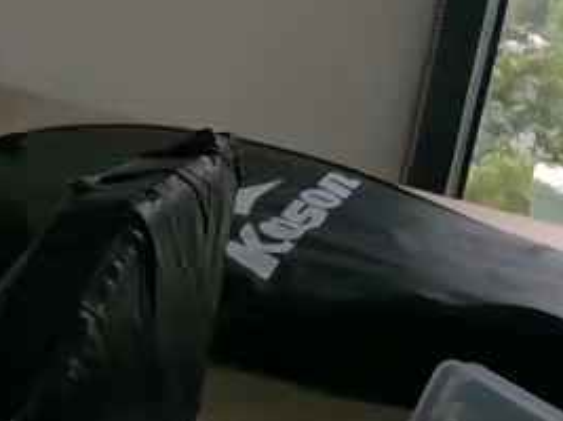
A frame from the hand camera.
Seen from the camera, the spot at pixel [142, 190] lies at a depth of 3.2 in.
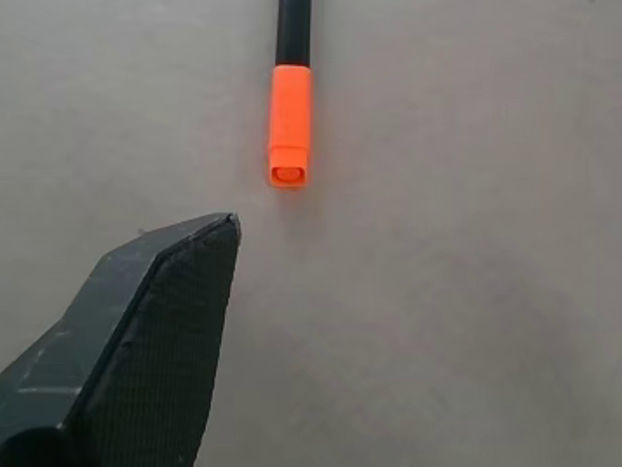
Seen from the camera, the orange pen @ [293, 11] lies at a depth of 7.3 in.
